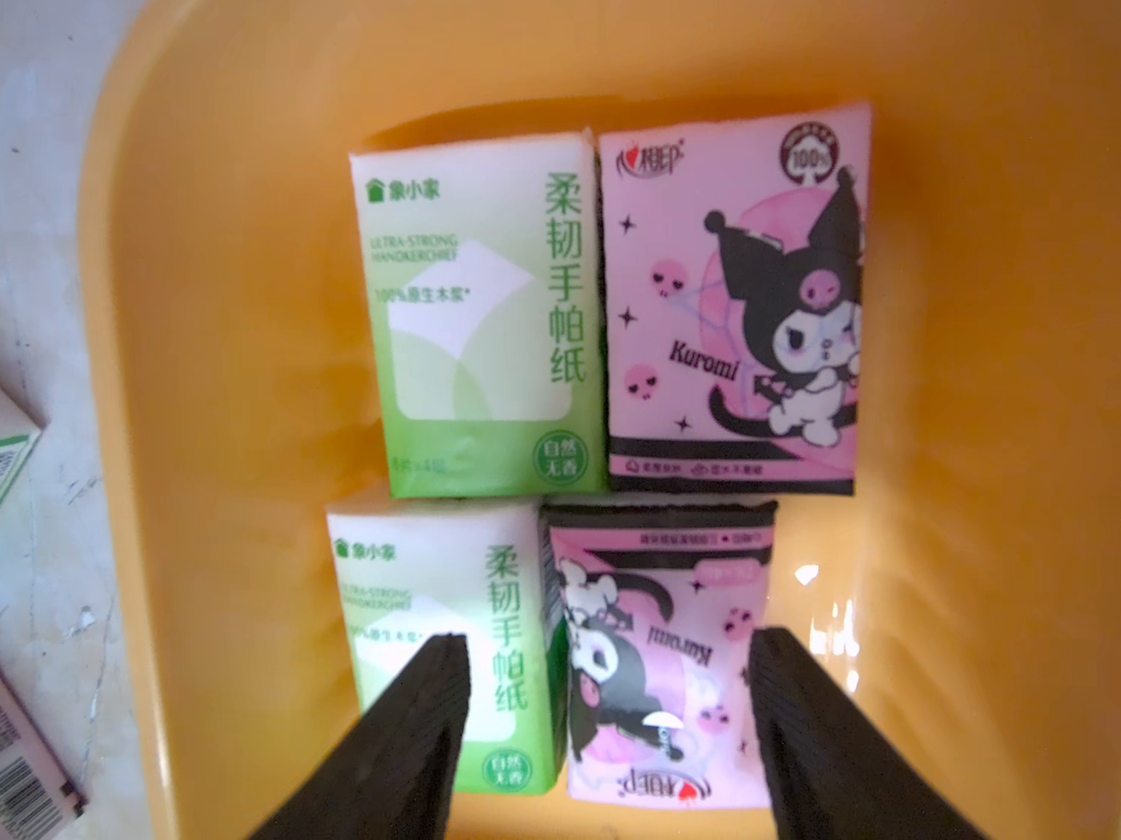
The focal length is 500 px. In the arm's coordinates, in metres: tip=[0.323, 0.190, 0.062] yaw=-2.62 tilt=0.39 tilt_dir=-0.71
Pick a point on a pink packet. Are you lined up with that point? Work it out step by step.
Pink packet: at (658, 643)
Spot straight below the gripper: (610, 626)
Gap right in the image ≈ 0.011 m
Gap up in the image ≈ -0.003 m
Image right, in the arm's axes = (cos(yaw), sin(yaw)) = (cos(-2.62), sin(-2.62)) = (-0.867, -0.498)
Image up, in the arm's axes = (-sin(yaw), cos(yaw)) = (0.498, -0.867)
Move = gap right * image right + gap up * image up = 0.011 * (-0.867, -0.498) + (-0.003) * (0.498, -0.867) = (-0.011, -0.003) m
Target = tip + move = (0.323, 0.190) + (-0.011, -0.003) = (0.312, 0.187) m
Distance to move = sqrt((-0.011)^2 + (-0.003)^2) = 0.011 m
Lined up (within 0.02 m)? 0.011 < 0.02, so yes
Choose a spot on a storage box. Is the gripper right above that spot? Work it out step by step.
Storage box: at (133, 351)
Spot straight below the gripper: (610, 626)
Gap right in the image ≈ -0.078 m
Gap up in the image ≈ 0.057 m
Image right, in the arm's axes = (cos(yaw), sin(yaw)) = (cos(-2.62), sin(-2.62)) = (-0.867, -0.498)
Image up, in the arm's axes = (-sin(yaw), cos(yaw)) = (0.498, -0.867)
Move = gap right * image right + gap up * image up = -0.078 * (-0.867, -0.498) + 0.057 * (0.498, -0.867) = (0.096, -0.011) m
Target = tip + move = (0.323, 0.190) + (0.096, -0.011) = (0.419, 0.179) m
Distance to move = sqrt(0.096^2 + (-0.011)^2) = 0.097 m
Lined up (within 0.02 m)? 0.097 >= 0.02, so no
